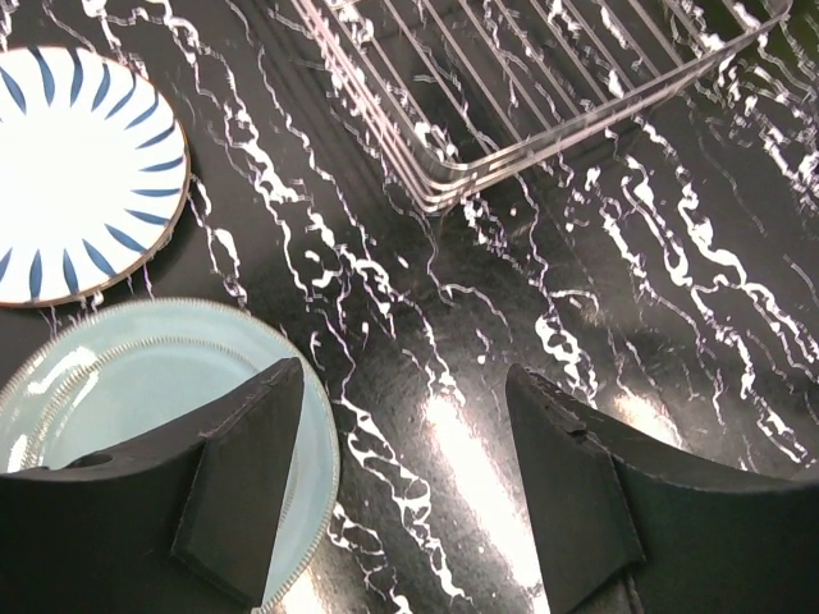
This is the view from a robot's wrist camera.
Which way should the pale plate located at <95, 160> slide to get farther from the centre of the photo, left or right?
Answer: Left
Trimming one side off the image so that the pale plate located at <95, 160> stays in, which side goes, the left or right?
Answer: Right
